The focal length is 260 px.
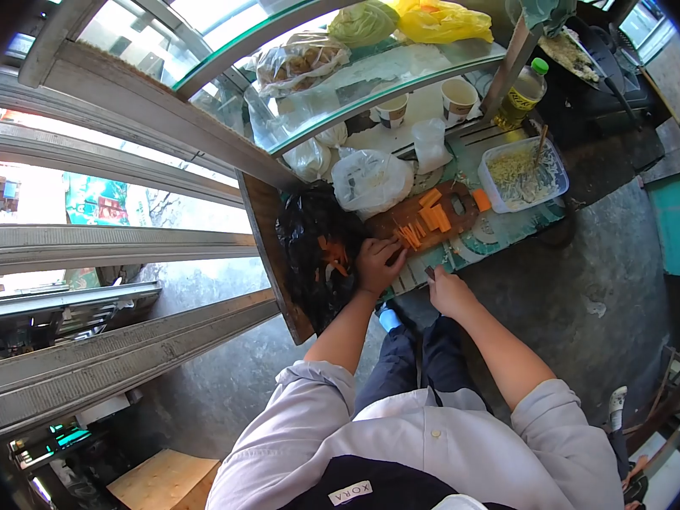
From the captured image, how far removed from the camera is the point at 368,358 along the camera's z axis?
1315mm

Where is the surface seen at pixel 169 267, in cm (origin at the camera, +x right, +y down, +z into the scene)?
(-126.1, 8.4, 163.0)

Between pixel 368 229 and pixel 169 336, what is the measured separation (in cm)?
42.9

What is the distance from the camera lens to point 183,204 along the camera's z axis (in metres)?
1.70

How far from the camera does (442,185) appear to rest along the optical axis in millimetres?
531

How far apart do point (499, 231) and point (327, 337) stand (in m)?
0.42

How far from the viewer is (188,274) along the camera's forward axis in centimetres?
159.4

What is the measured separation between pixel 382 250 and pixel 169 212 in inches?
75.85

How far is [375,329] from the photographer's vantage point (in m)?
1.30

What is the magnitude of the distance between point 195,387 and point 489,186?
85.02 inches

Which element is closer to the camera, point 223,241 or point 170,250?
point 170,250

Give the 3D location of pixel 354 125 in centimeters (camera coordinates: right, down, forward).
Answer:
(3.0, -29.3, 54.0)

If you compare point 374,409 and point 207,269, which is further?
point 207,269

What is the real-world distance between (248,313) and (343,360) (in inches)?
6.54

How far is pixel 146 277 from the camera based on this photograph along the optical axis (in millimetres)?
1697

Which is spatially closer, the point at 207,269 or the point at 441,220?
the point at 441,220

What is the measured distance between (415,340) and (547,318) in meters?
0.77

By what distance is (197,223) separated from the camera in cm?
176.6

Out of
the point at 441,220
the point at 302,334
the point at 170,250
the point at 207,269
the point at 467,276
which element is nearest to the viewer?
the point at 170,250

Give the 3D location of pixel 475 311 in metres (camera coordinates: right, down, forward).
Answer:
(0.227, 0.095, 0.389)

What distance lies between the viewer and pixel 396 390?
609mm

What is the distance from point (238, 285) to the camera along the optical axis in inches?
58.31

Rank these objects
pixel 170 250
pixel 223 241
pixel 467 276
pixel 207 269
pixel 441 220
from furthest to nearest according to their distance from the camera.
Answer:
pixel 207 269 > pixel 467 276 > pixel 441 220 > pixel 223 241 > pixel 170 250
